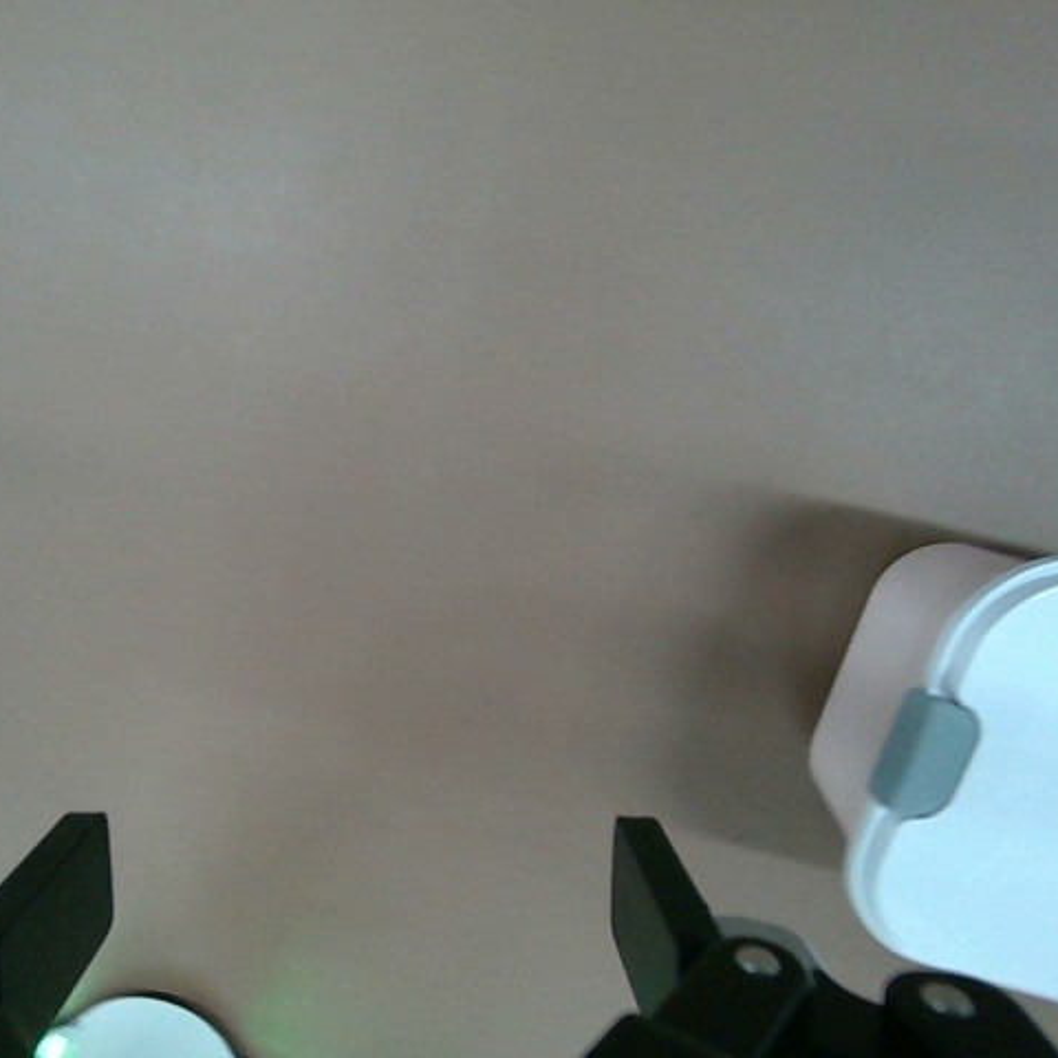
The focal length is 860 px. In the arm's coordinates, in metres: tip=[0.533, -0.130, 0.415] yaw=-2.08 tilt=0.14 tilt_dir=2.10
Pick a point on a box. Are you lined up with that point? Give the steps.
Box: at (992, 774)
Spot straight below the gripper: (442, 502)
Error right in the image ≈ 0.283 m
Error up in the image ≈ -0.116 m
Image right, in the arm's axes = (cos(yaw), sin(yaw)) = (cos(-2.08), sin(-2.08)) = (-0.487, -0.873)
Image up, in the arm's axes = (-sin(yaw), cos(yaw)) = (0.873, -0.487)
Move = error right * image right + error up * image up = 0.283 * (-0.487, -0.873) + (-0.116) * (0.873, -0.487) = (-0.239, -0.191) m
New position = tip + move = (0.533, -0.130) + (-0.239, -0.191) = (0.294, -0.321) m
Length of the move = sqrt((-0.239)^2 + (-0.191)^2) = 0.306 m
Lined up (within 0.02 m)? 0.306 >= 0.02, so no
